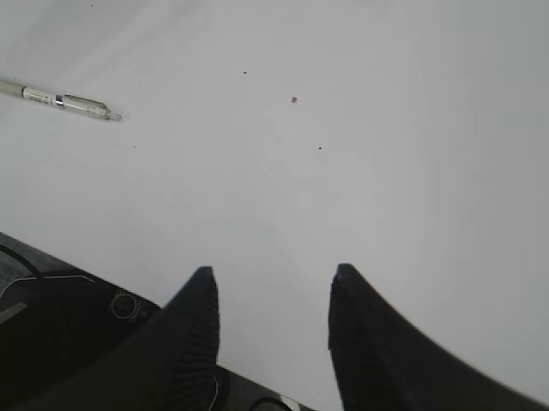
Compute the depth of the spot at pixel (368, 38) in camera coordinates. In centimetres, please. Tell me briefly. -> Estimated at 45.6 cm.
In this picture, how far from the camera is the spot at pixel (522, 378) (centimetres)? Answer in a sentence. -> The camera is 37.6 cm from the spot at pixel (522, 378).
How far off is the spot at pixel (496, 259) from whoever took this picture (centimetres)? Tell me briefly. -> About 40.2 cm.
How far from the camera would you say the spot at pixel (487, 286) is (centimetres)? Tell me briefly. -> Roughly 39.5 cm from the viewpoint.
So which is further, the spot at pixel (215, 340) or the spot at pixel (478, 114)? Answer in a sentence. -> The more distant is the spot at pixel (478, 114).
